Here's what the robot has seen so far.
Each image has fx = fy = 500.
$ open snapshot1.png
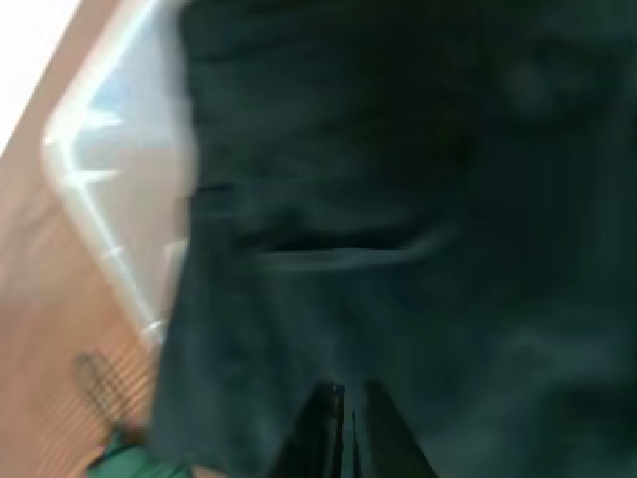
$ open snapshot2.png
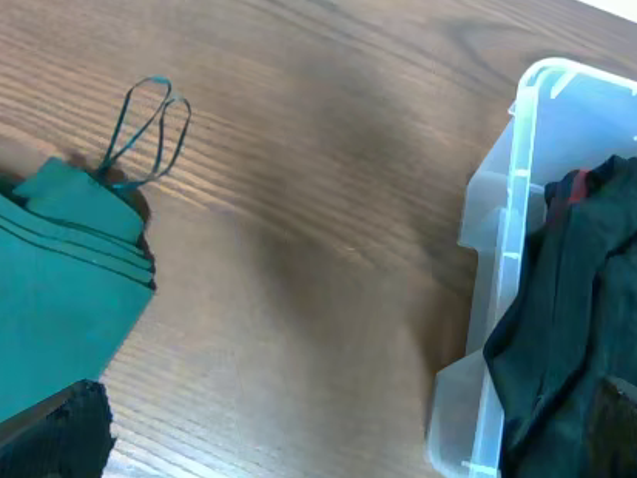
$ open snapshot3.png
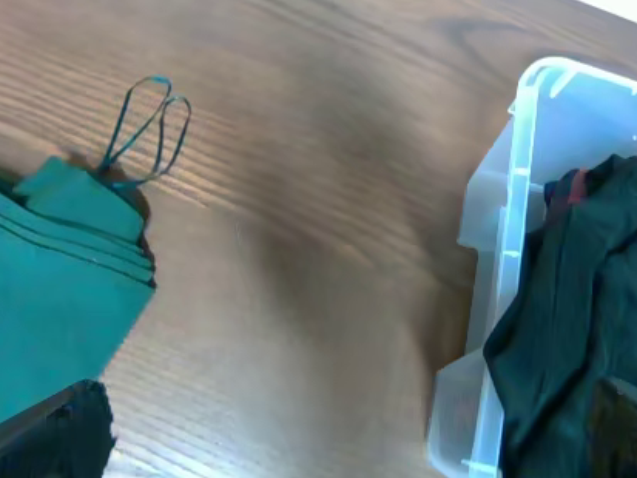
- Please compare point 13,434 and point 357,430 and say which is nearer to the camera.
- point 13,434
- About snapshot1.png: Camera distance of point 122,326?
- about 489 mm
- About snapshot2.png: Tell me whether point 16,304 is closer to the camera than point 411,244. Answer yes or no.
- yes
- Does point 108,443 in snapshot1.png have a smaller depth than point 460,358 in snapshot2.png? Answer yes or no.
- no
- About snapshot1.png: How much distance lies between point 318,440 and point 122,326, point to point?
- about 462 mm
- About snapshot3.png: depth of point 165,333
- about 361 mm
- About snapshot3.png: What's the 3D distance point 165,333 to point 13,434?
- about 295 mm
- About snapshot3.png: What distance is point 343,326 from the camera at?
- about 377 mm
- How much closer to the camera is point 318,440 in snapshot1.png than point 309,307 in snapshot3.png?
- 307 mm
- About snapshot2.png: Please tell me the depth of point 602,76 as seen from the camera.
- about 306 mm
